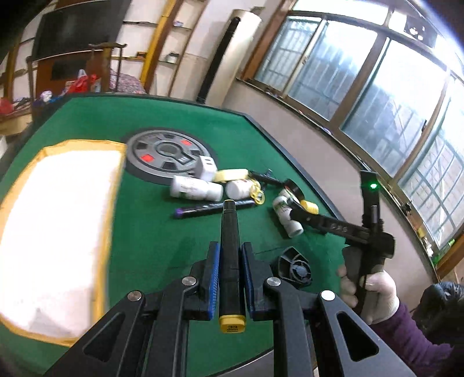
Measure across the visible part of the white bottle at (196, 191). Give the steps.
True size: about 3.2 cm
Edge pixels: (195, 199), (198, 179)
Apparent size = sqrt((198 - 195)^2 + (199 - 179)^2) = 20 px
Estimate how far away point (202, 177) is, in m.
0.291
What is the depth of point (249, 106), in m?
1.716
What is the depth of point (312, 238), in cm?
33.7
